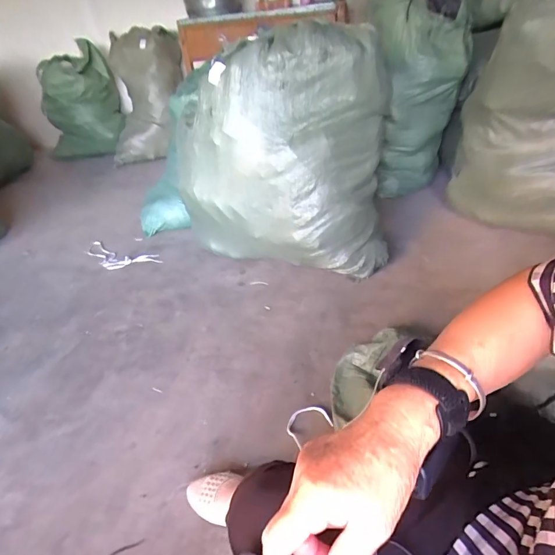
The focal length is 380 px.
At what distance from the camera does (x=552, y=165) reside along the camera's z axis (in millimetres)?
1423

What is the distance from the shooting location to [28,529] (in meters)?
0.746

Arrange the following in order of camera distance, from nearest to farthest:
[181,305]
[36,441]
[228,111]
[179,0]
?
[36,441] → [228,111] → [181,305] → [179,0]

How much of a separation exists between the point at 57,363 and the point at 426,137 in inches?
81.47

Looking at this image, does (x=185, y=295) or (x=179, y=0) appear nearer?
(x=185, y=295)

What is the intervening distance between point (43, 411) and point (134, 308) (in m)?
0.443

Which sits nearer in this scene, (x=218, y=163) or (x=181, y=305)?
(x=218, y=163)

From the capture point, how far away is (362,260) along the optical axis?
4.549 feet

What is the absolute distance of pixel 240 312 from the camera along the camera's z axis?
126.6 centimetres

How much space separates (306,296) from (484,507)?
3.287ft

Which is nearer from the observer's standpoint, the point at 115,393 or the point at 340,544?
the point at 340,544

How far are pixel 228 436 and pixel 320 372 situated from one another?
301 mm

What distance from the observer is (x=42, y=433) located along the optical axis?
0.924 m

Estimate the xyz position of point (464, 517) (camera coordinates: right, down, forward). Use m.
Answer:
(0.162, 0.208, 0.330)

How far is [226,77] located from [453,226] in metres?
1.056

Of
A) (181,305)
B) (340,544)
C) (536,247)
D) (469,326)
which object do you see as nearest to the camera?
(340,544)

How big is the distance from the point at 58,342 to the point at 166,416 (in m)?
0.532

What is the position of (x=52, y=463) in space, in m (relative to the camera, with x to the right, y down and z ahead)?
(-0.506, 0.420, 0.857)

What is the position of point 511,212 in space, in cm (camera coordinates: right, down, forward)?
(92.1, -25.7, 149.8)

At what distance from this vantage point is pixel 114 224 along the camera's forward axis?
206.7 cm

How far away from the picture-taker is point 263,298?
1.324 m

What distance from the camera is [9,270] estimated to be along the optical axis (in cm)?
166.1

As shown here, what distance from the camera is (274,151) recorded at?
47.61 inches
